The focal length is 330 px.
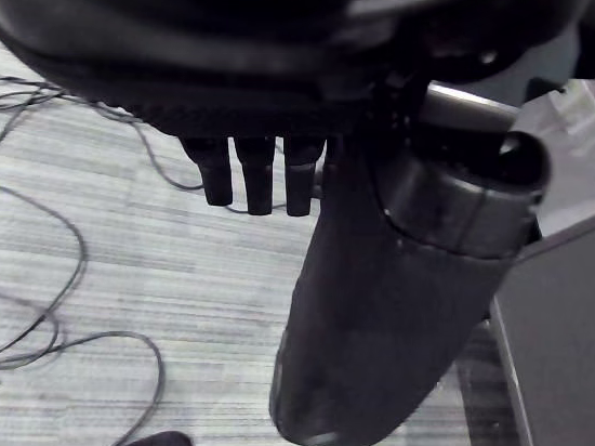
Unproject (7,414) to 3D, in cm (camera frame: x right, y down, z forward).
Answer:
(-44.1, 29.0, 50.1)

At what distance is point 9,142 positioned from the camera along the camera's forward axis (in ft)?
2.28

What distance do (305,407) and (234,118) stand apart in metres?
0.08

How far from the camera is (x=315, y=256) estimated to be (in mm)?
84

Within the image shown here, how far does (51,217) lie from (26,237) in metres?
0.05

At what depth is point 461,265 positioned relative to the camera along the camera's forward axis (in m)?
0.06

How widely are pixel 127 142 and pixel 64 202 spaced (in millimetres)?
187

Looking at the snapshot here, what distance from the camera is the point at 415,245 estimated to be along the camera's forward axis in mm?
60

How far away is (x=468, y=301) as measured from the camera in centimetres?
6.5

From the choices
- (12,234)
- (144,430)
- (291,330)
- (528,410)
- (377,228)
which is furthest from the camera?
(12,234)

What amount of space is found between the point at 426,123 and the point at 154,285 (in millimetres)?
674

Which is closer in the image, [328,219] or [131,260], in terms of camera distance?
[328,219]

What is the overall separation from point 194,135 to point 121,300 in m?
0.63

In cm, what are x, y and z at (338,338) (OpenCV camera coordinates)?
(1.0, 2.8, 7.9)

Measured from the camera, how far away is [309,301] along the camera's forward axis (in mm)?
84

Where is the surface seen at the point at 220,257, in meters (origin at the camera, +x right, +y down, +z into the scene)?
(-0.164, 0.074, 0.707)

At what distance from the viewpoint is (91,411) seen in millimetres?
531

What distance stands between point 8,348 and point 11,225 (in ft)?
0.72

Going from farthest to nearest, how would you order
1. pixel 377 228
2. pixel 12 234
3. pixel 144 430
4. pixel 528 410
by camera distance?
pixel 12 234 > pixel 144 430 > pixel 528 410 > pixel 377 228

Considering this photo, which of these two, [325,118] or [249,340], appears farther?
[249,340]

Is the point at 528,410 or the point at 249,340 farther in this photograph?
the point at 249,340

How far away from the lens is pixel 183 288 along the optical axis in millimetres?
656

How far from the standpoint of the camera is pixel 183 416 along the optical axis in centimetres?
56.2
